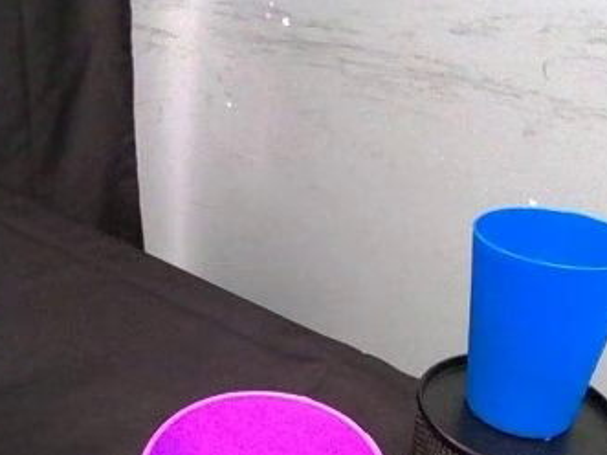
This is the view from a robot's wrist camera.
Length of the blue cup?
Roughly 9.9 centimeters at its longest.
